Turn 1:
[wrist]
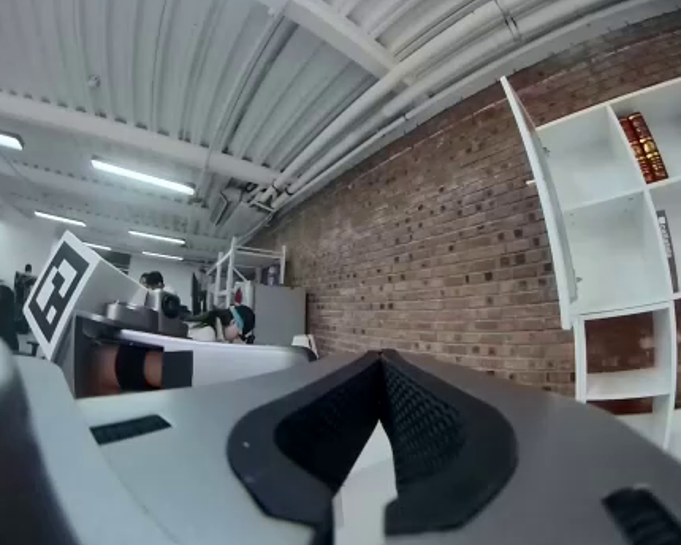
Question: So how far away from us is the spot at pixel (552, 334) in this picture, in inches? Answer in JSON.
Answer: {"answer_in": 29.6}

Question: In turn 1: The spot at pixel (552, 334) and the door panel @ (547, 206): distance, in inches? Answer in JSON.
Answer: {"answer_in": 28.0}

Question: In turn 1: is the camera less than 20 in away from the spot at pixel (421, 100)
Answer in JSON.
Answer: {"answer": false}

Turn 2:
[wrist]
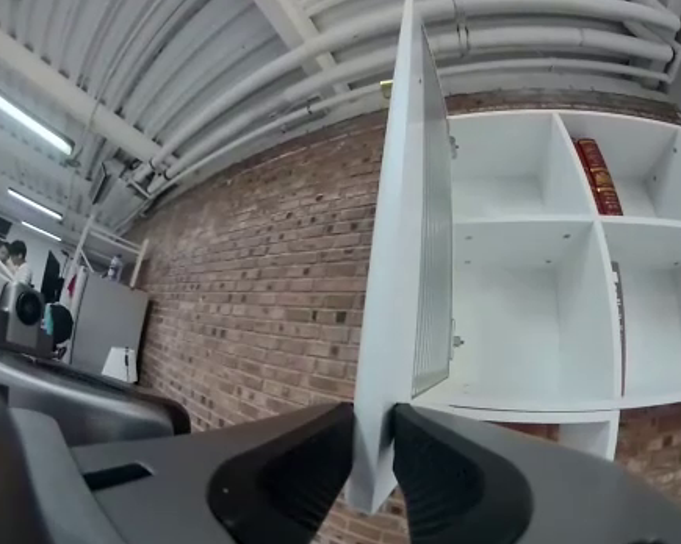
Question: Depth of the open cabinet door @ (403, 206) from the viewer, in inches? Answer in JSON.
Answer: {"answer_in": 4.9}

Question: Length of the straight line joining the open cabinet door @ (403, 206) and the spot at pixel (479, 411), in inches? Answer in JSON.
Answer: {"answer_in": 13.1}

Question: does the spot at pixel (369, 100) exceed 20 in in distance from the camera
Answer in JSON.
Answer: {"answer": true}

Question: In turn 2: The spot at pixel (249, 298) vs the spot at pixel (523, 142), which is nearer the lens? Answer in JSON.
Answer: {"answer": "spot at pixel (523, 142)"}

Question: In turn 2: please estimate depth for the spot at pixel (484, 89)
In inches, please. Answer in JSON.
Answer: {"answer_in": 34.0}

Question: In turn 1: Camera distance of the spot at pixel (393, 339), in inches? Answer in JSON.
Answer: {"answer_in": 57.8}

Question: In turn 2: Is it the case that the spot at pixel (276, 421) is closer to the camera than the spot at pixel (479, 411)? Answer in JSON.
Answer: {"answer": true}

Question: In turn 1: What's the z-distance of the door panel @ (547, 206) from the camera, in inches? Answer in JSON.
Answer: {"answer_in": 14.4}

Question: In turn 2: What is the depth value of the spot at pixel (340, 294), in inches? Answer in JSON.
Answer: {"answer_in": 33.0}

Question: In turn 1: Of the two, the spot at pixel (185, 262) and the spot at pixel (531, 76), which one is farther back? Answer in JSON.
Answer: {"answer": "spot at pixel (185, 262)"}

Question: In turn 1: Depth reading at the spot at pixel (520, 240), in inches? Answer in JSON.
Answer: {"answer_in": 34.4}

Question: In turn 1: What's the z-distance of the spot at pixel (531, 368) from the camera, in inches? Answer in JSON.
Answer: {"answer_in": 32.0}

